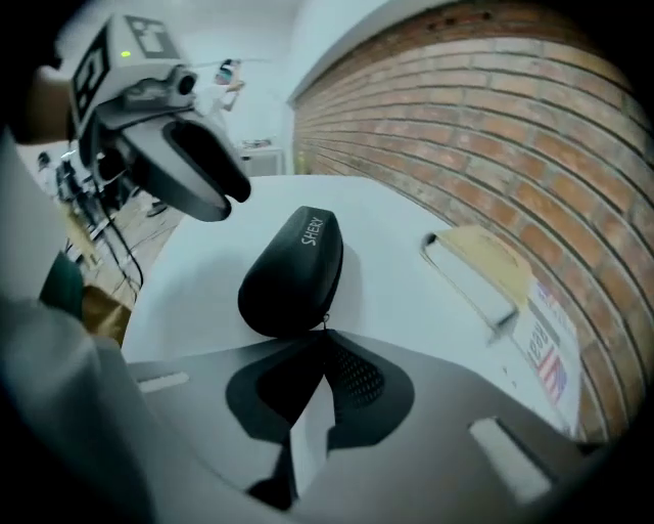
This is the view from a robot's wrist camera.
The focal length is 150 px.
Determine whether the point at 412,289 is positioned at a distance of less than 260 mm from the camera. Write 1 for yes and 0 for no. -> 1
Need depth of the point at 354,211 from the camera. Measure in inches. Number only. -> 12.8
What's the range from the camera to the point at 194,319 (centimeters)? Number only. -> 11.2
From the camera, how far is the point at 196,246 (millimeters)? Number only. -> 188
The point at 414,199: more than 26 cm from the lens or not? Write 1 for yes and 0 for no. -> 1
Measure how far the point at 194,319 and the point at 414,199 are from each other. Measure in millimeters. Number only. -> 566
